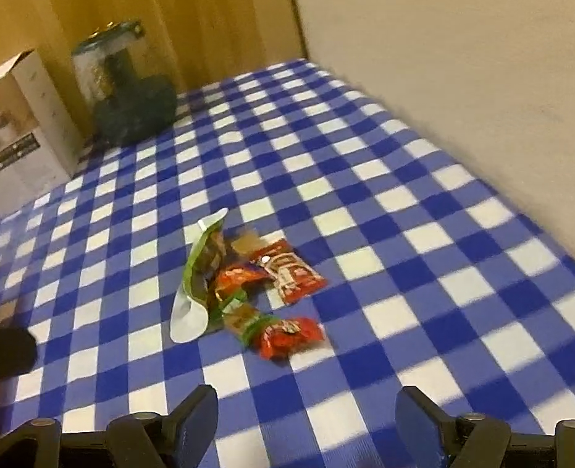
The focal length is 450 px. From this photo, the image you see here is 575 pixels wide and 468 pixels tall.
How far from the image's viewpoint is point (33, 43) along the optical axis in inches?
23.02

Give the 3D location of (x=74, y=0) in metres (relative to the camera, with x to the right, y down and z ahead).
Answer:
(-0.315, -0.353, 0.573)

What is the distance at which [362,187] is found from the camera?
1.296ft

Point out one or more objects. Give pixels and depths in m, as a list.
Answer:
- pale pouch [193,296]: 0.292 m

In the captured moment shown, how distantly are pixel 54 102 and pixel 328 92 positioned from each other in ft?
1.30

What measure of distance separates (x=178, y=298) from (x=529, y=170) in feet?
0.88

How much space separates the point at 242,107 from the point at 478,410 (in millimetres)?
502

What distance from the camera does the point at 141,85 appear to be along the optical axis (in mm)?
575

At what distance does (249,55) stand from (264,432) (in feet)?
2.03

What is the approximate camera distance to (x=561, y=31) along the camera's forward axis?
0.21 m

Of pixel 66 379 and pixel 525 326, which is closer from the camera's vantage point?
pixel 525 326

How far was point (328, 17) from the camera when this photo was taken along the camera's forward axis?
0.58m

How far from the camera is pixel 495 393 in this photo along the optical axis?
0.712ft

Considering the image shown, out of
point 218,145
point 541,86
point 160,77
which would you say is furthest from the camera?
point 160,77

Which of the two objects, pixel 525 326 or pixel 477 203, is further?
pixel 477 203

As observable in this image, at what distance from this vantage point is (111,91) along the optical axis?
1.853ft

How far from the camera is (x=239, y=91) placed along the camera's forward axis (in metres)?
0.67

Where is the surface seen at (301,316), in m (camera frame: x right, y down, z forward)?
(0.009, 0.053, 0.298)
